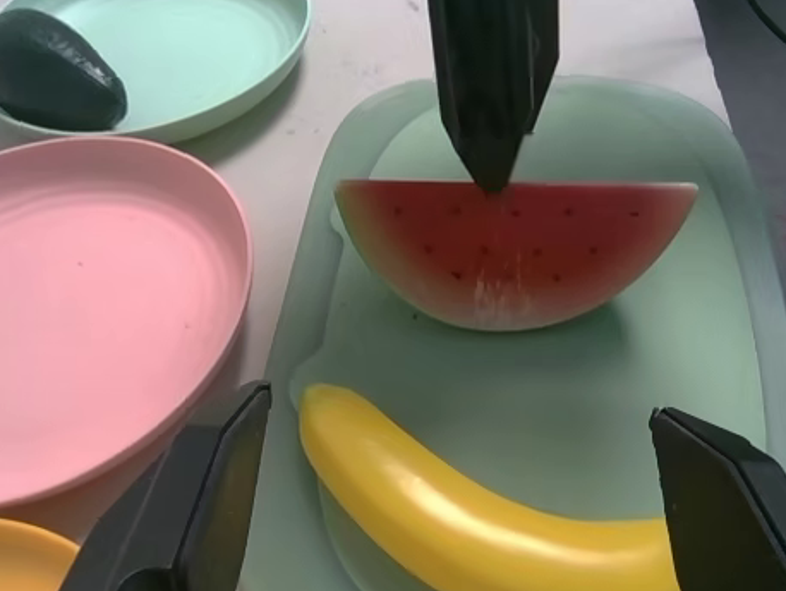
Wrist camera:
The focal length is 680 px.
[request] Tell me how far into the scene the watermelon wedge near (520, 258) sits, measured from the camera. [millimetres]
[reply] Maybe 260 millimetres.
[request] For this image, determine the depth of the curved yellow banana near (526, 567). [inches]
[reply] The depth is 8.2 inches.
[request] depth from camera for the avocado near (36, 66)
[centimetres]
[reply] Its depth is about 36.3 centimetres.
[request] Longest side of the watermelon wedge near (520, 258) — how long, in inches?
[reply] That's around 4.5 inches.
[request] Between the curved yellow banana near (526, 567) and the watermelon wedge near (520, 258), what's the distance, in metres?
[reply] It's about 0.117 metres.
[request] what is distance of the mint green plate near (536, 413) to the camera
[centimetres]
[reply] Estimated at 27.0 centimetres.
